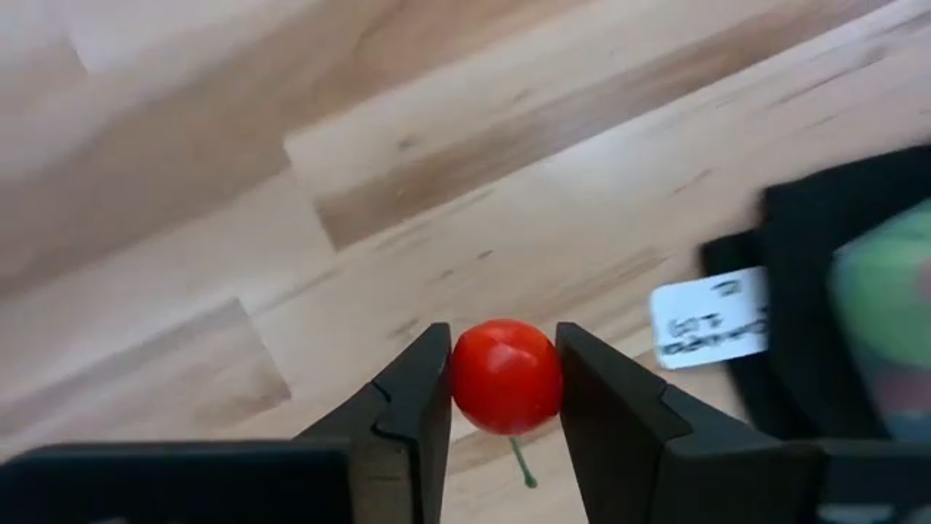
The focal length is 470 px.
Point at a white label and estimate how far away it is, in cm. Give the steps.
Pixel: (710, 316)
Edges: (653, 331), (766, 308)
Span in pixels = √((766 − 653)² + (331 − 308)²) = 115 px
True span ≈ 4.5 cm
Distance = focal length × true span / span in pixels = 470 × 4.5 / 115 = 18.4 cm
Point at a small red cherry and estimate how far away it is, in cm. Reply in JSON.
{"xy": [506, 374], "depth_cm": 9.4}
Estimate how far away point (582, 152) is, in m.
0.18
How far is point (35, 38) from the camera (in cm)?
15.7
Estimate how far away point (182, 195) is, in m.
0.17
